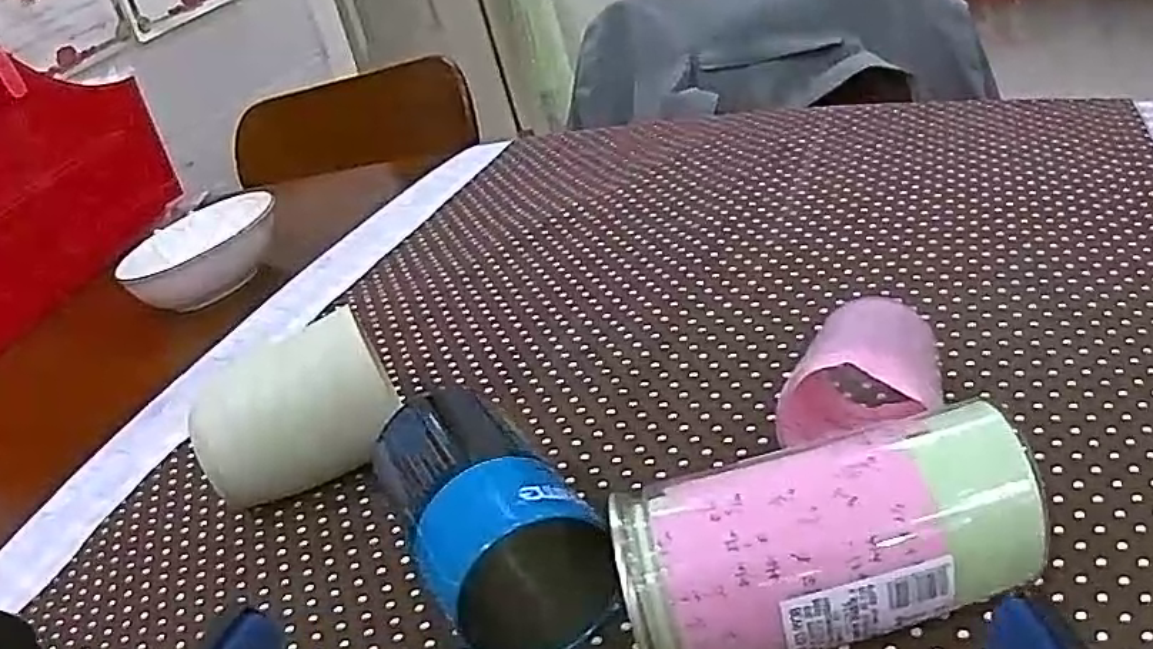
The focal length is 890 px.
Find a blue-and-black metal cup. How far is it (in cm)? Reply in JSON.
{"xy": [512, 555], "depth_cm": 29.4}
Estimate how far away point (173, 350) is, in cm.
65.3
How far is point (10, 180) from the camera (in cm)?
81.7
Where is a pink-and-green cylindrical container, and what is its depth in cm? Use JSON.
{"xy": [789, 555], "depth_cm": 24.9}
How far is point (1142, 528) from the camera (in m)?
0.284
